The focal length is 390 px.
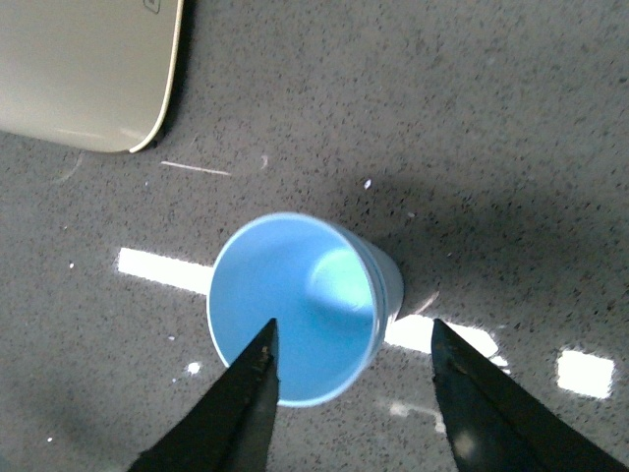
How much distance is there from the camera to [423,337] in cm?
23.5

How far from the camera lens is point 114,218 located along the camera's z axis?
353 mm

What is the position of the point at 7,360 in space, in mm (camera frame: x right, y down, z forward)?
(-341, 133, 429)

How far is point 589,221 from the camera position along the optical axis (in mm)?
199

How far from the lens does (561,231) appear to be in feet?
0.669

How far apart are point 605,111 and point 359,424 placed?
0.740 ft

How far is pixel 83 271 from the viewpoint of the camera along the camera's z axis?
373mm

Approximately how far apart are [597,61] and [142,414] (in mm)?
405

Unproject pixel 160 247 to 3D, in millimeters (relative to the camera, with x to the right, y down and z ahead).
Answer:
(-130, 6, 328)

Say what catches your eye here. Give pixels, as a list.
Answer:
- stacked cups (296, 306)

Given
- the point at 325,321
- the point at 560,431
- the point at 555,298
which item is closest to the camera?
the point at 560,431

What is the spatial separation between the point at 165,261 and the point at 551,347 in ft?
0.919

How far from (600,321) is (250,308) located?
7.09 inches

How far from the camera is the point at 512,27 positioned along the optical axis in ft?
0.703

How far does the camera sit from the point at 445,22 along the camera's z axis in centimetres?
23.0

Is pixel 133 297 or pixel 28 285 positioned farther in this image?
pixel 28 285

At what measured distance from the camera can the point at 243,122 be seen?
293 mm

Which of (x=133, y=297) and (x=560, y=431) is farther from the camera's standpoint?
(x=133, y=297)
